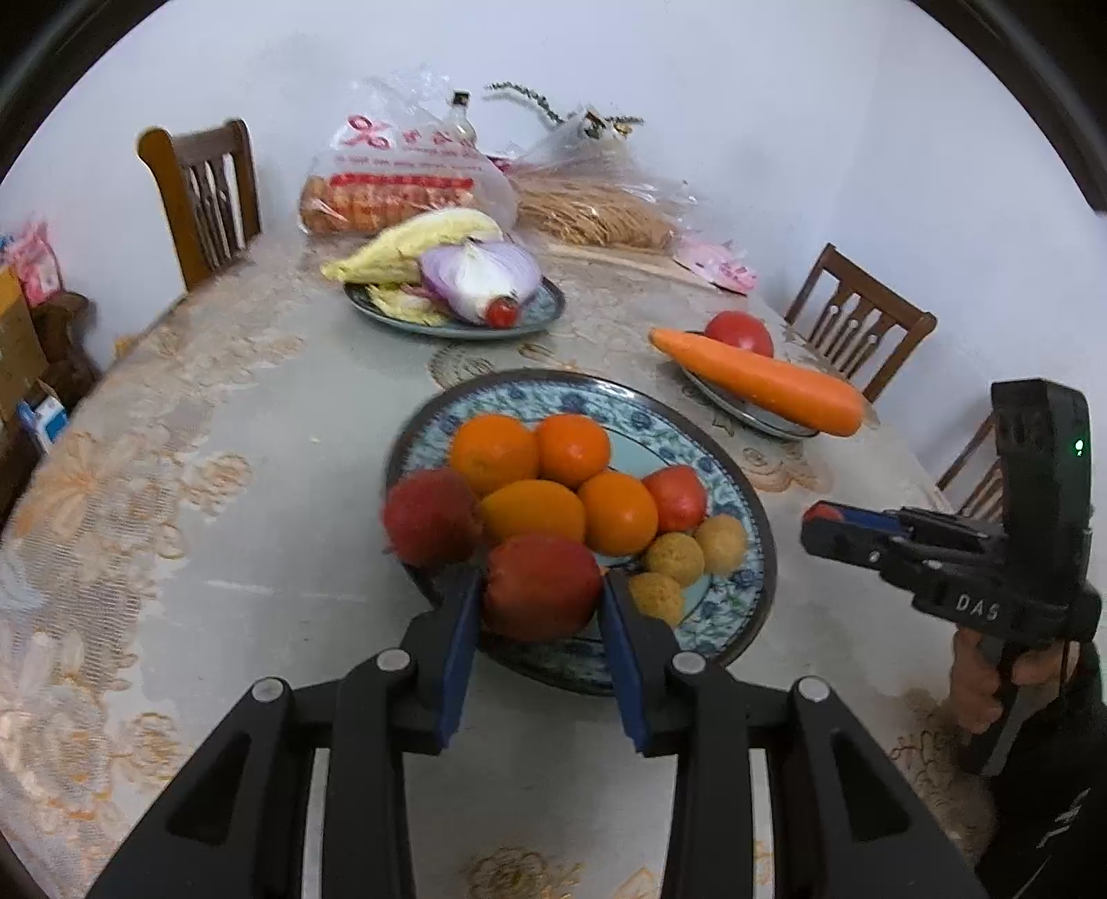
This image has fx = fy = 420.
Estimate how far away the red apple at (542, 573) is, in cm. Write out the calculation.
Real size ≈ 3.0 cm
Endpoints: (542, 534), (542, 642)
Size in the image = 642 - 534 = 108 px
Distance = focal length * real size / size in the image = 420 * 3.0 / 108 = 11.7 cm
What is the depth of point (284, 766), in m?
0.049
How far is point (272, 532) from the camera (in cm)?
14.6
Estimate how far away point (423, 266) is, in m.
0.249
